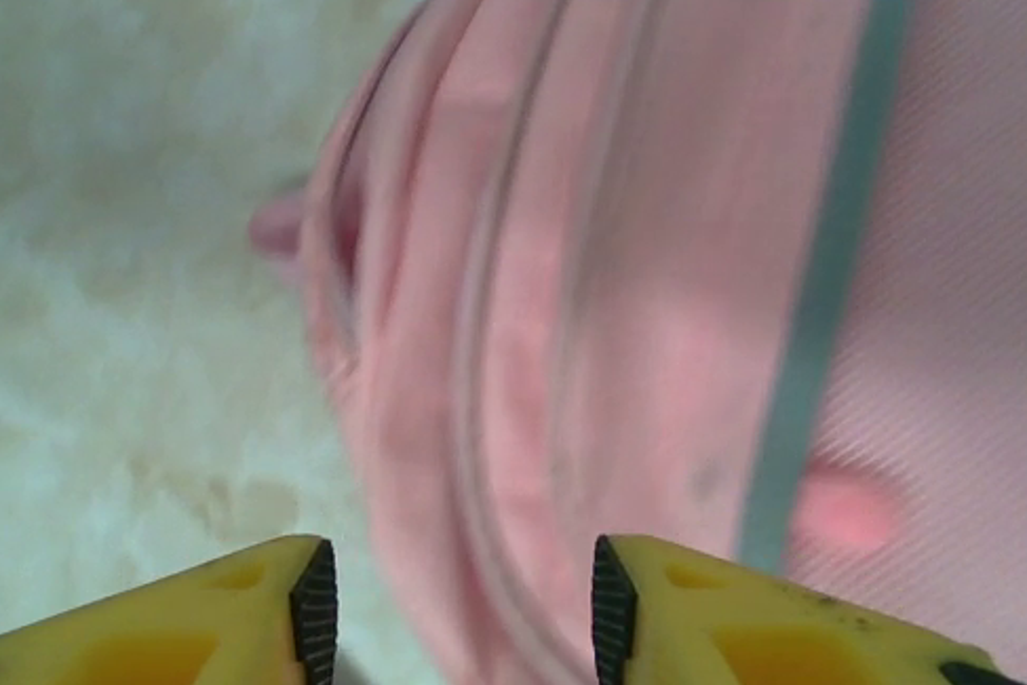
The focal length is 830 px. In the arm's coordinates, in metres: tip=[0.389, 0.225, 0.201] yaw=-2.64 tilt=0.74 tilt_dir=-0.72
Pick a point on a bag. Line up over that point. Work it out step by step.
Bag: pixel (715, 235)
Going straight down, the gripper lands at: (598, 517)
Offset right in the picture ≈ 0.030 m
Offset up in the picture ≈ 0.063 m
Picture right, in the arm's axes = (cos(yaw), sin(yaw)) = (cos(-2.64), sin(-2.64)) = (-0.877, -0.481)
Picture up, in the arm's axes = (-sin(yaw), cos(yaw)) = (0.481, -0.877)
Move = offset right · picture right + offset up · picture up = 0.030 · (-0.877, -0.481) + 0.063 · (0.481, -0.877) = (0.004, -0.070) m
New position = tip + move = (0.389, 0.225) + (0.004, -0.070) = (0.393, 0.155) m
Length of the move = √(0.004² + (-0.070)²) = 0.070 m
Already lined up (within 0.02 m)? 0.070 ≥ 0.02, so no
